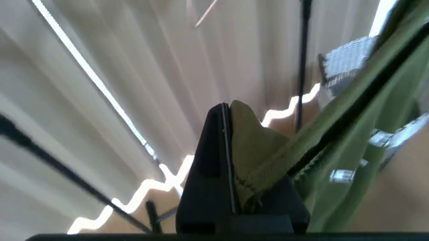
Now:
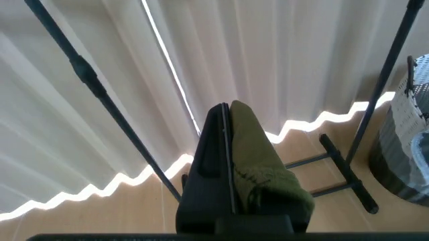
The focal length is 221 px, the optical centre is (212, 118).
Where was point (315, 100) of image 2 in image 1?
[257, 101]
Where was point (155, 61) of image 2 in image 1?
[90, 95]
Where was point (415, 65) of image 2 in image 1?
[326, 60]
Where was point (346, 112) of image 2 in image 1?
[287, 107]
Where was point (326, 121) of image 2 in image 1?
[272, 119]
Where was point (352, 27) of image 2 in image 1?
[271, 34]
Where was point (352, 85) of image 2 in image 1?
[286, 83]
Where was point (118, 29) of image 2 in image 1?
[40, 68]
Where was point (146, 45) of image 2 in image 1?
[76, 80]
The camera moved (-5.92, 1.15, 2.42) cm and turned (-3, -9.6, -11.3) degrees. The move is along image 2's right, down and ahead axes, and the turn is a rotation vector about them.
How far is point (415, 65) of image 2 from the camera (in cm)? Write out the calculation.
Same point in image 1: (326, 60)
Lens distortion: small
Corrected for the turn = (326, 60) rotated by (3, 9.6, 11.3) degrees = (392, 71)
Shift in x = 392 − 415 = -23 px
Pixels from centre = 392 − 212 = 180 px
Depth = (focal length × move right − pixels from centre × move ahead) ÷ shift = (221 × (-5.92) − 180 × 2.42) ÷ (-23) = (-1308.32 − 435.6) ÷ (-23) = -1743.92 ÷ (-23) = 75.8 cm
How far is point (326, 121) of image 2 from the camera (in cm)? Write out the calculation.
Same point in image 1: (272, 119)
Lens distortion: small
Corrected for the turn = (272, 119) rotated by (3, 9.6, 11.3) degrees = (313, 123)
Shift in x = 313 − 326 = -13 px
Pixels from centre = 313 − 212 = 101 px
Depth = (focal length × move right − pixels from centre × move ahead) ÷ shift = (221 × (-5.92) − 101 × 2.42) ÷ (-13) = (-1308.32 − 244.42) ÷ (-13) = -1552.74 ÷ (-13) = 119.4 cm
